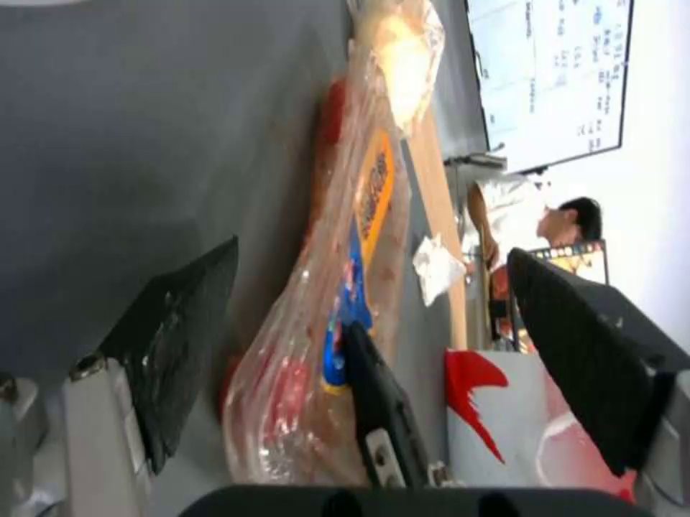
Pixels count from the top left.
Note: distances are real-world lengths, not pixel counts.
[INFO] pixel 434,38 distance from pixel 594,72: 2.88 m
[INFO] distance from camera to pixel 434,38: 0.27 m
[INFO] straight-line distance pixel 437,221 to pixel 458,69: 2.56 m
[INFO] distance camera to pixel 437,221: 0.58 m
